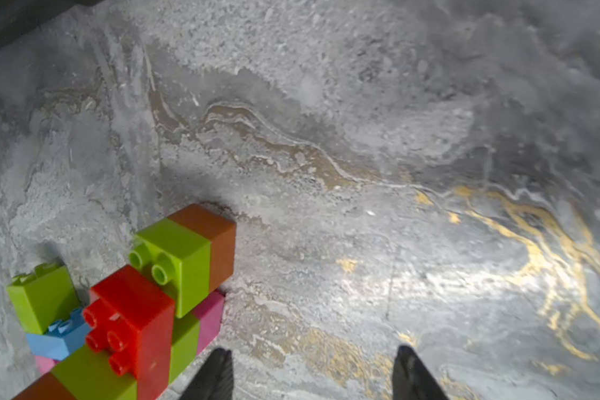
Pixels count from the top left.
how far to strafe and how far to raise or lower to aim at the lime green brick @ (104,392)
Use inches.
Left by 3.5 in and down by 2.3 in

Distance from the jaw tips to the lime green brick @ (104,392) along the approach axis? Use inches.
About 1.2 in

